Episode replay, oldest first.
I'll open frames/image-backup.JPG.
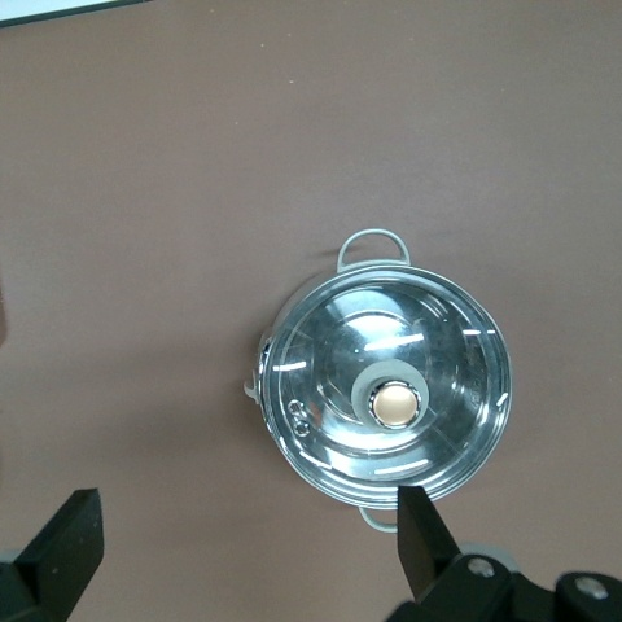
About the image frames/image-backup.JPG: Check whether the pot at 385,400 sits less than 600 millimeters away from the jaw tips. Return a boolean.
true
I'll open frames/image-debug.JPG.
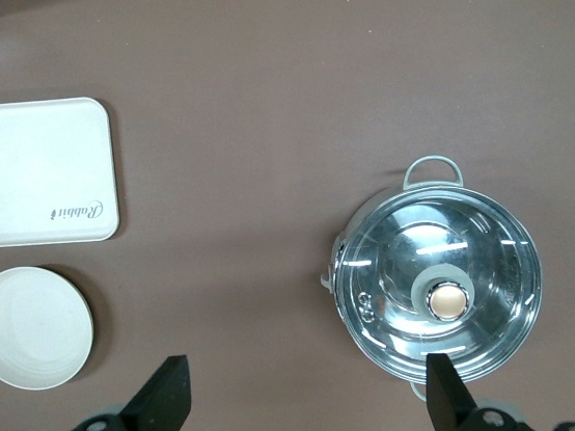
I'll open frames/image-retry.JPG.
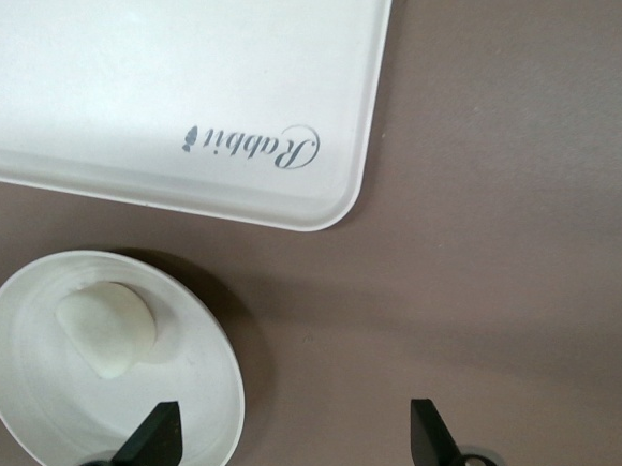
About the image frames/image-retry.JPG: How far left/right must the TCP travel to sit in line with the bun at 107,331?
Should be 126 millimeters left.
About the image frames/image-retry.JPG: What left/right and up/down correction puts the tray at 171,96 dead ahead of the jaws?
The offset is 82 millimeters left and 149 millimeters up.
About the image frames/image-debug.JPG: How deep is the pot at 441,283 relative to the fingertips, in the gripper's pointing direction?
258 millimeters from the fingertips.
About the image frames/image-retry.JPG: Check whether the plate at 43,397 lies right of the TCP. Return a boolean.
false
